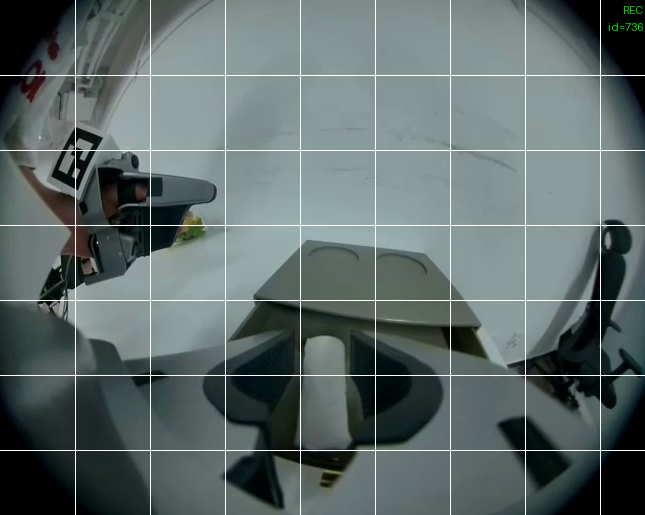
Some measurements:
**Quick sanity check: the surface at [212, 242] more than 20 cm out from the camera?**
yes

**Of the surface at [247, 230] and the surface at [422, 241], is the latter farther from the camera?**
no

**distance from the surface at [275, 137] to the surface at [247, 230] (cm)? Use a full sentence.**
The surface at [275, 137] and the surface at [247, 230] sit about 31.4 cm from each other.

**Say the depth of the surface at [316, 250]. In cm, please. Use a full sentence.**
The range from the camera to the surface at [316, 250] is 27.4 cm.

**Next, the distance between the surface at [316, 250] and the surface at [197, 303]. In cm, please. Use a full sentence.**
The direct distance between the surface at [316, 250] and the surface at [197, 303] works out to 22.4 cm.

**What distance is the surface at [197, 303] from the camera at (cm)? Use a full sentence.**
The scene depth at the surface at [197, 303] is 20.6 cm.

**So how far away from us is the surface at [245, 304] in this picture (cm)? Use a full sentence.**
Judging by eye, the surface at [245, 304] is 21.8 cm from the camera.

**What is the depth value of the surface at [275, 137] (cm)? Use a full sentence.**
From where the picture was taken, the surface at [275, 137] is about 36.4 cm away.

